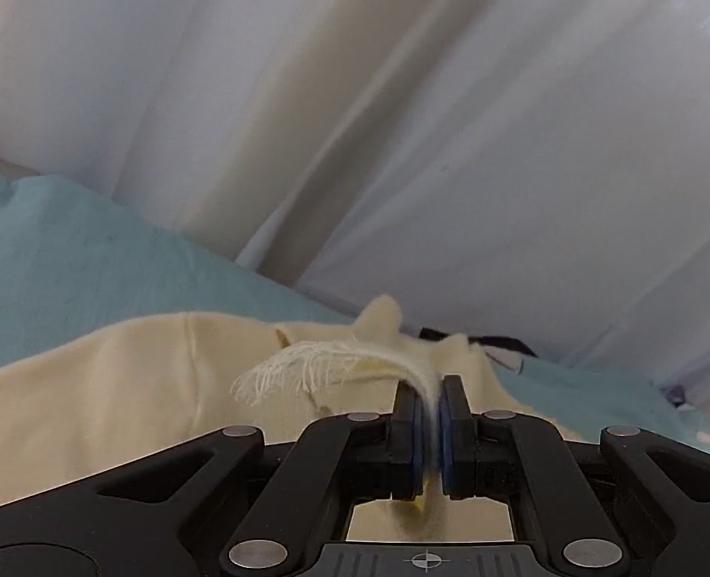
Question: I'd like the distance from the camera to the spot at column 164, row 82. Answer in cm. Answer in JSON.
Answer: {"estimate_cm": 33.2}

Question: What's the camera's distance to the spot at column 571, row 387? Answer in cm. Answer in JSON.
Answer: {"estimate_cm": 49.2}

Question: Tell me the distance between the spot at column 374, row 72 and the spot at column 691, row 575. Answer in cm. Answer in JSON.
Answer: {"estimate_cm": 30.7}

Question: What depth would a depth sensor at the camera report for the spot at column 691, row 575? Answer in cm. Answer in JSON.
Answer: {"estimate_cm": 5.1}

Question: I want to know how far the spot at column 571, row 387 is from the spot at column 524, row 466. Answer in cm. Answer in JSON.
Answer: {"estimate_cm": 44.9}

